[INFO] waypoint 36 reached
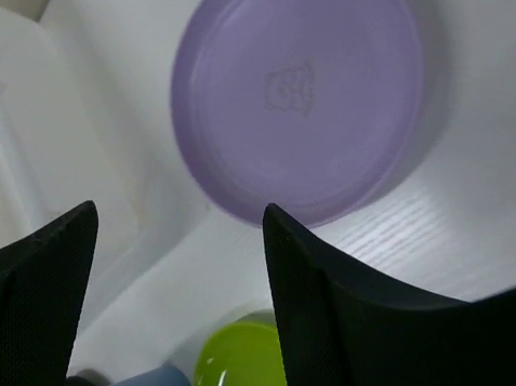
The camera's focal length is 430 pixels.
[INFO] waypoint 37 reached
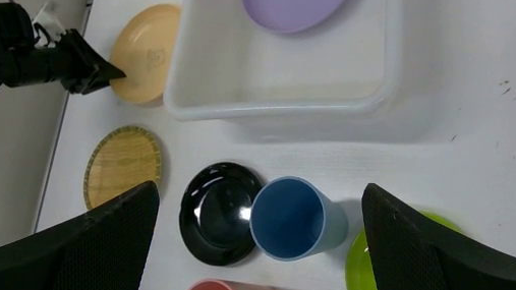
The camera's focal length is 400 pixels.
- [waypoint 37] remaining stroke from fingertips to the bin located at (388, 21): 29.2 cm
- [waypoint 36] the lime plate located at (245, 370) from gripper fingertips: 25.0 cm
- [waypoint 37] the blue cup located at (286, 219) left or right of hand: right
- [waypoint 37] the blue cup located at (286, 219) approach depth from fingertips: 15.7 cm
